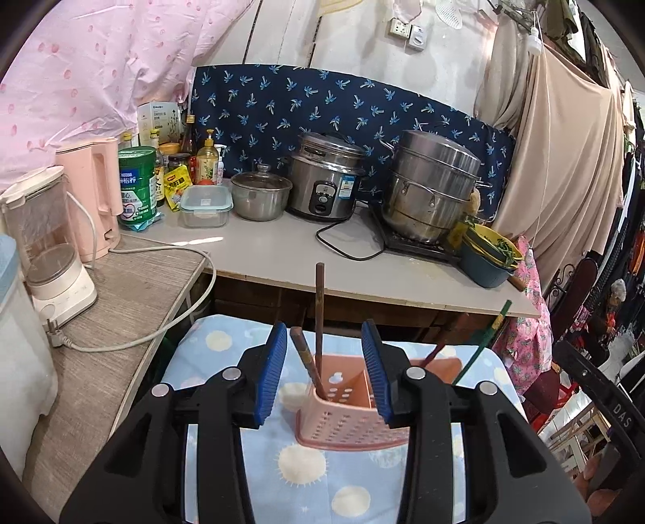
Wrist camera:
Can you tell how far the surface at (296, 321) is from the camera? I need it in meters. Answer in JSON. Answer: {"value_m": 0.711}
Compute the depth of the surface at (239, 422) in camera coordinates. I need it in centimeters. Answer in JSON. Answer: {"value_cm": 6.3}
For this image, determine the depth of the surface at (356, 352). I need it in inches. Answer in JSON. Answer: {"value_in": 16.9}
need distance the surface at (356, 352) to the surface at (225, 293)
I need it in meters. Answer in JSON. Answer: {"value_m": 0.413}
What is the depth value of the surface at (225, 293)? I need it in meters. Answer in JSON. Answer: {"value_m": 0.656}
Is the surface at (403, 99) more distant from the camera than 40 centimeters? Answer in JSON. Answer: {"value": true}
